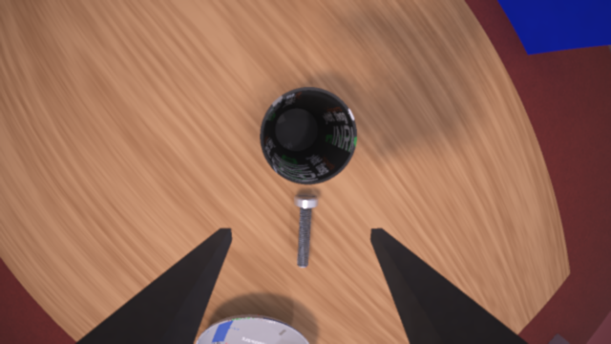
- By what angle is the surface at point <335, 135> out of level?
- 83 deg
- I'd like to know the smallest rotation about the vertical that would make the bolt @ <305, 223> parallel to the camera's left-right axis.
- 87 deg
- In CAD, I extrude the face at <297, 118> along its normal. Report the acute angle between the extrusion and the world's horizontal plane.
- 90 deg
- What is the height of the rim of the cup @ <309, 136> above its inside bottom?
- 0.070 meters
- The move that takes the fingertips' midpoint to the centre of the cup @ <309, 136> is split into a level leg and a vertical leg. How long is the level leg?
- 0.046 meters
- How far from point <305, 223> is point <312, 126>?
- 0.075 meters
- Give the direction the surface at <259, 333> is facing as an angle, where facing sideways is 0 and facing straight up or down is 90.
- 90 deg
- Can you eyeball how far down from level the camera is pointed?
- 77 deg
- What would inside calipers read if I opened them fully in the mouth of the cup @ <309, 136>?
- 0.049 meters
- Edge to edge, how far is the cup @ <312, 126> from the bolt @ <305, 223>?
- 0.029 meters
